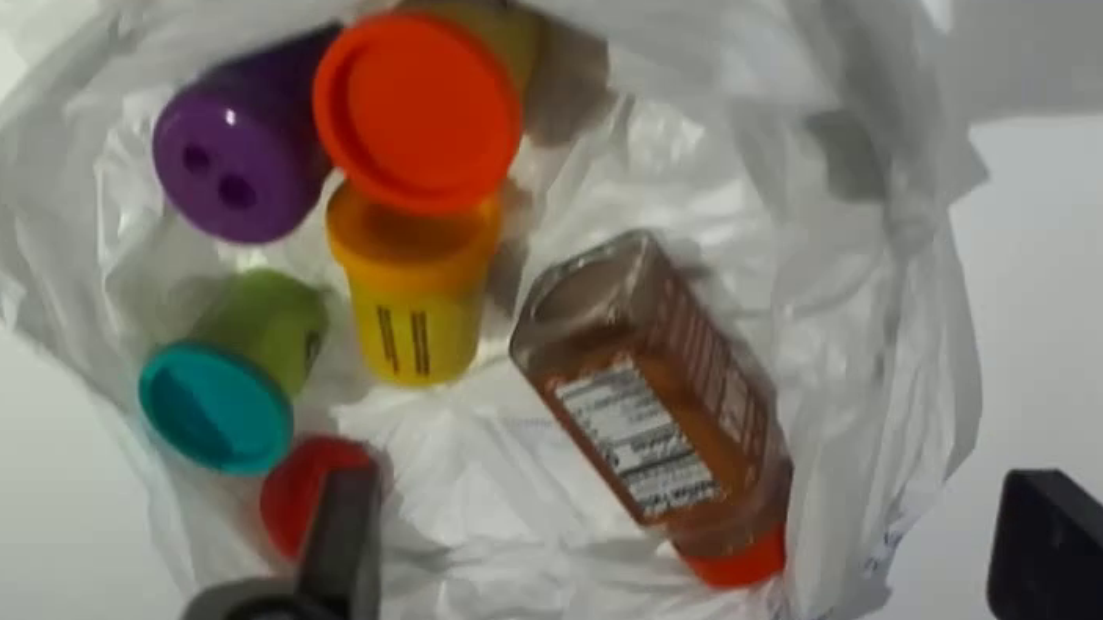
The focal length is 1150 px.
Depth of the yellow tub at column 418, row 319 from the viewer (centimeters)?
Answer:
About 33 centimeters.
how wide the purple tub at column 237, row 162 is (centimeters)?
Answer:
About 4 centimeters.
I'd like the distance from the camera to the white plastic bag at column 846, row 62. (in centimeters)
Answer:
About 26 centimeters.
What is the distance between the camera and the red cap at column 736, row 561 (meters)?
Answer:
About 0.36 meters.
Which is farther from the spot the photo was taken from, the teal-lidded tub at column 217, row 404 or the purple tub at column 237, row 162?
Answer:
The teal-lidded tub.
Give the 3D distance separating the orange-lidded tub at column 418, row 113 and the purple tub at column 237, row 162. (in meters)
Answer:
About 0.05 meters.
